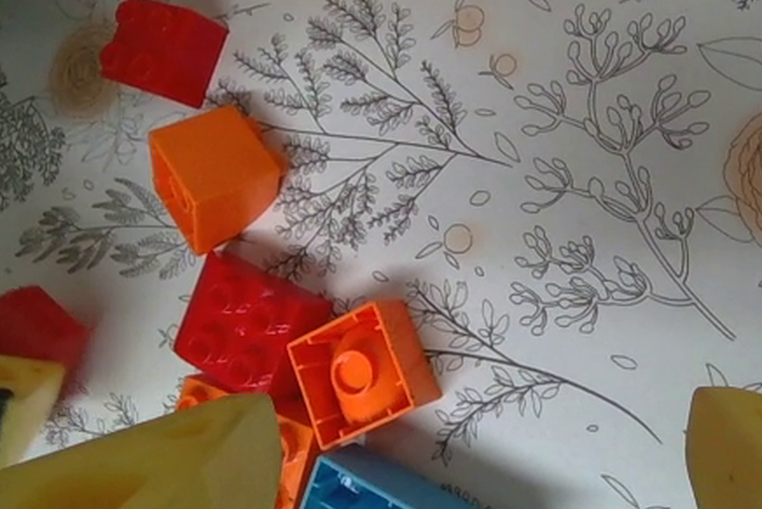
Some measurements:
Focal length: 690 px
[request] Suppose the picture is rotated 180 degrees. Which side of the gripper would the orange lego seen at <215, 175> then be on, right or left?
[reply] right
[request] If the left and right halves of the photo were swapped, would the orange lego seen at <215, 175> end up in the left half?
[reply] no
